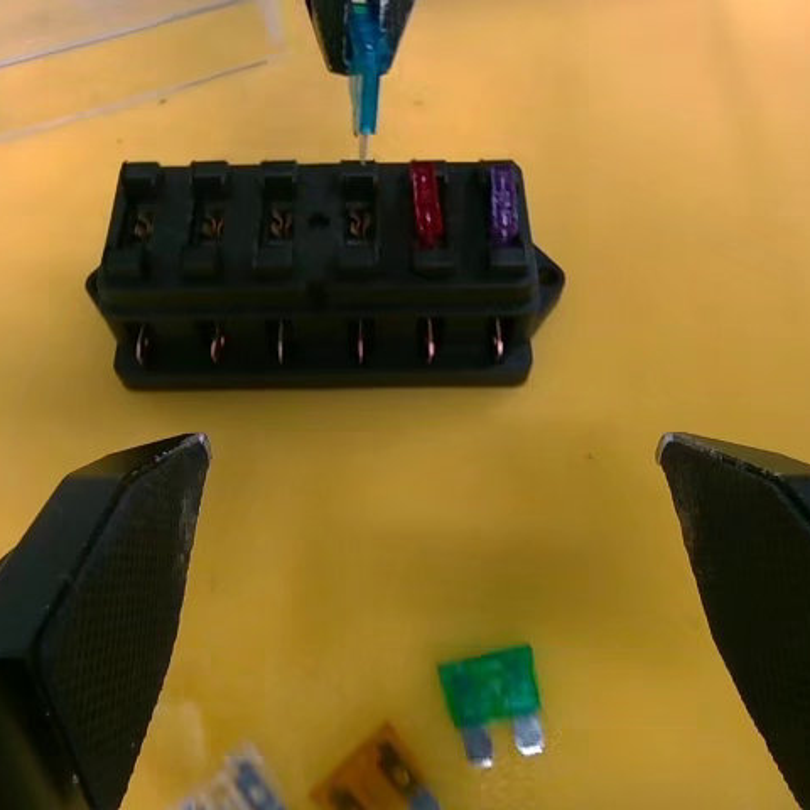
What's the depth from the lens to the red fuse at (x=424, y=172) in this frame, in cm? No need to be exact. 14 cm, roughly.
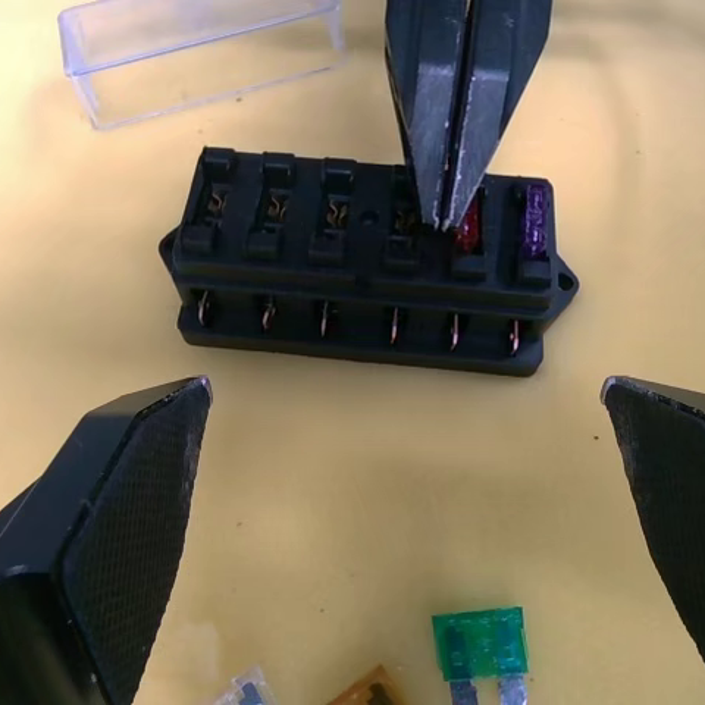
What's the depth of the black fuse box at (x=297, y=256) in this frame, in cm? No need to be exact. 13 cm, roughly.
